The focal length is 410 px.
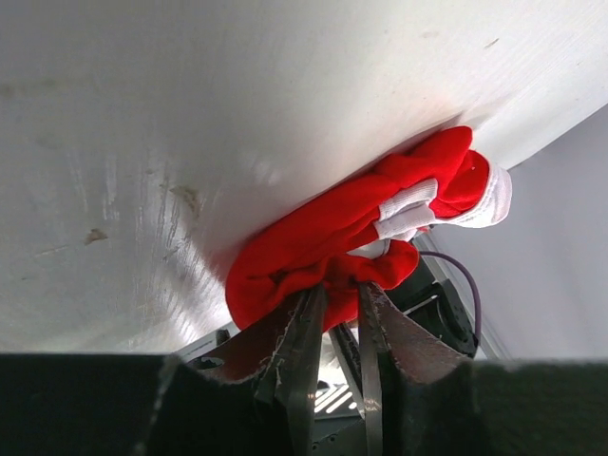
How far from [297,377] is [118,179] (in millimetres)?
49

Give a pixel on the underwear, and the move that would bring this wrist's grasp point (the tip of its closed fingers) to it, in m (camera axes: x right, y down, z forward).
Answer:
(332, 228), offset (-0.005, -0.021, -0.015)

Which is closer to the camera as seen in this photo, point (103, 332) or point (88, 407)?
point (88, 407)

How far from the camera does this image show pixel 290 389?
72mm

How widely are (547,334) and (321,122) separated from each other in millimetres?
749

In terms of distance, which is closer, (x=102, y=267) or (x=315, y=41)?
(x=315, y=41)

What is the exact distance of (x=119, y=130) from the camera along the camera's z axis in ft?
0.196

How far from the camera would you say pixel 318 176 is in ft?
0.397

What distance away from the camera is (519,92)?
0.539 ft

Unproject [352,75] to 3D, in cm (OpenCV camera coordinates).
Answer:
(1.0, -2.9, 7.9)

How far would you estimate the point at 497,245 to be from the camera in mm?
681

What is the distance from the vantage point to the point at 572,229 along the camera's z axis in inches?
22.52

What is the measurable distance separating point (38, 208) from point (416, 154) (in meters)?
0.113

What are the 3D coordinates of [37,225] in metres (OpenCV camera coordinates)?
(-0.042, 0.000, 0.070)

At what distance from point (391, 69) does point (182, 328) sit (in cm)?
18.5

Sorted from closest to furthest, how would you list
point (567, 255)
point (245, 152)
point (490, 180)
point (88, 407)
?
point (88, 407)
point (245, 152)
point (490, 180)
point (567, 255)

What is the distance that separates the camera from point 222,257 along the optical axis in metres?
0.146

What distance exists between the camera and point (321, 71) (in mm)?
72
